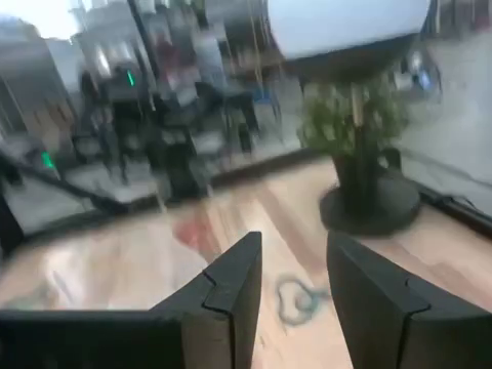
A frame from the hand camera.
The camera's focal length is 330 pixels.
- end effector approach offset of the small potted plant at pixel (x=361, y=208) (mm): 361
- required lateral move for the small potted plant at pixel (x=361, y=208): right
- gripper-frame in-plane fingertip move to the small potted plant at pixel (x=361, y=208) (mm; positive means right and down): (135, 149)
